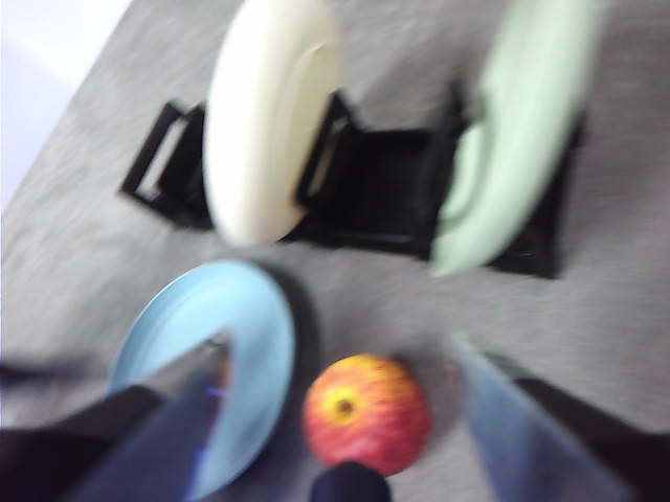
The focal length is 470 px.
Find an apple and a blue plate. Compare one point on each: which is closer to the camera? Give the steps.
Apple: at (366, 410), depth ~ 26.6 cm
Blue plate: at (220, 295), depth ~ 44.5 cm
Compare the depths: 26.6 < 44.5
Closer to the camera: apple
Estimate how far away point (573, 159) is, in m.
0.342
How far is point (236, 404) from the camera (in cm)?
38.4
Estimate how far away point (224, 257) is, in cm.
47.5
